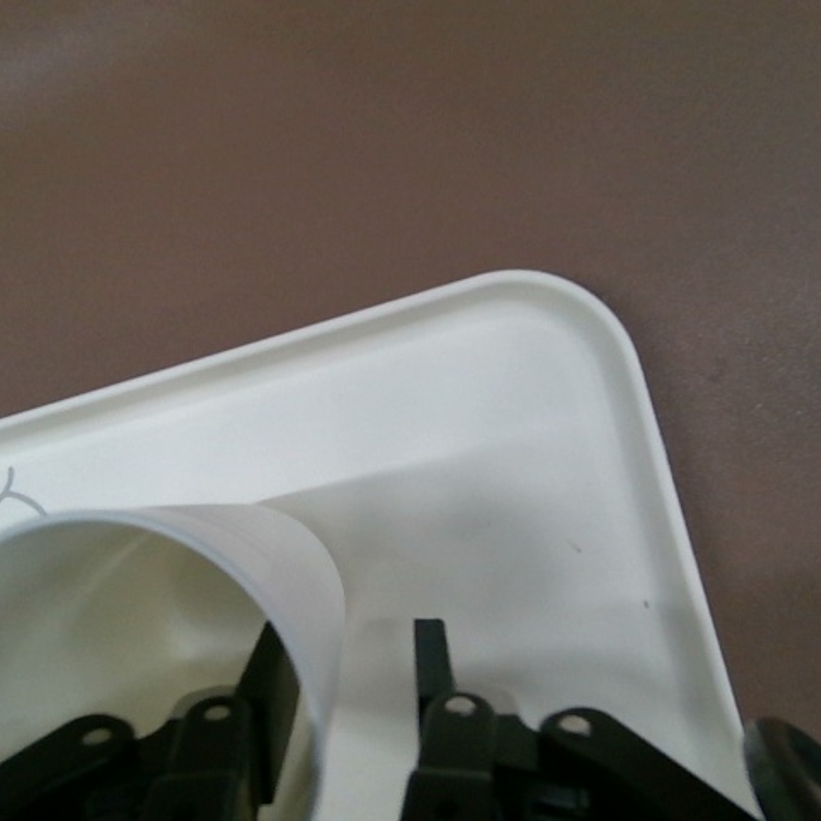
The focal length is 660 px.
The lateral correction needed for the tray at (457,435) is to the right.
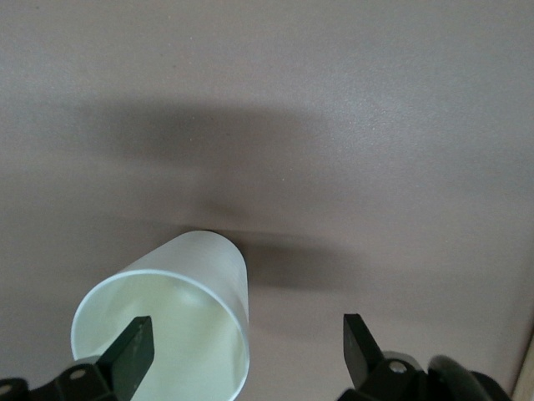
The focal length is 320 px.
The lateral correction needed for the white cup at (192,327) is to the left.
